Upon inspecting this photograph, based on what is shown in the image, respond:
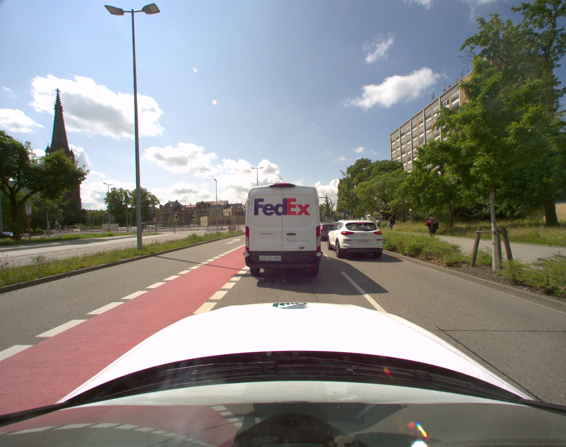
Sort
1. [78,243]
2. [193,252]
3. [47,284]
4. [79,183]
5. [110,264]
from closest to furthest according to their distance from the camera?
[47,284]
[110,264]
[193,252]
[78,243]
[79,183]

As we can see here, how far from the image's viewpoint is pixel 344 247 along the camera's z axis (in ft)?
28.4

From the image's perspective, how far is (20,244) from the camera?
1782 centimetres

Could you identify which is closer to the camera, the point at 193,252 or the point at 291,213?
the point at 291,213

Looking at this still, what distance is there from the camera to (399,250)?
9241 millimetres

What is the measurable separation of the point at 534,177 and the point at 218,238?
22113 mm

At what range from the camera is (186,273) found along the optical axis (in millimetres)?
6504

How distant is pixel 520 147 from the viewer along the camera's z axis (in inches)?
209

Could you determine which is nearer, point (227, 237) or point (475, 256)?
point (475, 256)

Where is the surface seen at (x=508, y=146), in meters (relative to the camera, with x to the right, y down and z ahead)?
(5.19, -1.74, 4.96)

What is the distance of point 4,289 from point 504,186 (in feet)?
74.4

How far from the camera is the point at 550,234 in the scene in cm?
1024

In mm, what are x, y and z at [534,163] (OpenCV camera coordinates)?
(14431, -3375, 12361)

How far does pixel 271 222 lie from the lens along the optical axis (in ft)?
17.7

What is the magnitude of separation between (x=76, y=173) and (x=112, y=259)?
24.7 m

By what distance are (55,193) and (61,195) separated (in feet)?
2.90

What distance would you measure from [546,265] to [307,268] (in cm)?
492

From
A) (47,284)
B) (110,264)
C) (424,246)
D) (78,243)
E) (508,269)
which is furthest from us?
(78,243)

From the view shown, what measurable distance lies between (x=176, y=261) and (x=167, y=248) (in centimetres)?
360

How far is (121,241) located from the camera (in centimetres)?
2173

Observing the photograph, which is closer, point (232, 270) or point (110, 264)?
point (232, 270)

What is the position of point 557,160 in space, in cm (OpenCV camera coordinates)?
(1492, -337, 1168)

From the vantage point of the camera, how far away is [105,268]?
737cm
